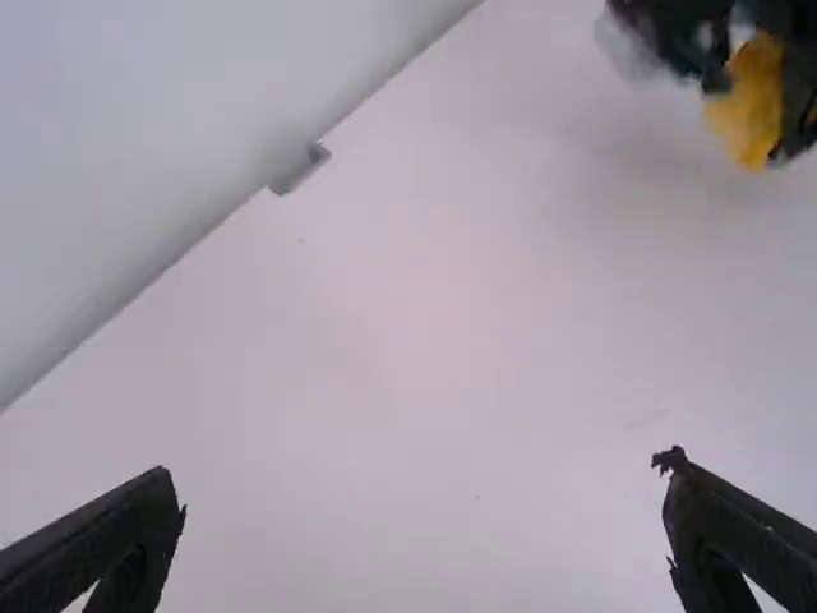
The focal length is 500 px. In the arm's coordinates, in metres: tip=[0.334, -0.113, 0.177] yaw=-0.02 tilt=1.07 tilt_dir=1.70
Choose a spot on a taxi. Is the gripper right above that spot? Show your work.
Taxi: pixel (747, 102)
Spot straight below the gripper: (527, 589)
Error right in the image ~ 0.159 m
Error up in the image ~ 0.227 m
Image right, in the arm's axes = (cos(yaw), sin(yaw)) = (cos(-0.02), sin(-0.02)) = (1.000, -0.020)
Image up, in the arm's axes = (-sin(yaw), cos(yaw)) = (0.020, 1.000)
Move = error right * image right + error up * image up = 0.159 * (1.000, -0.020) + 0.227 * (0.020, 1.000) = (0.164, 0.224) m
New position = tip + move = (0.334, -0.113) + (0.164, 0.224) = (0.498, 0.111) m
Length of the move = sqrt(0.164**2 + 0.224**2) = 0.278 m
Lined up (within 0.02 m)? 0.278 >= 0.02, so no
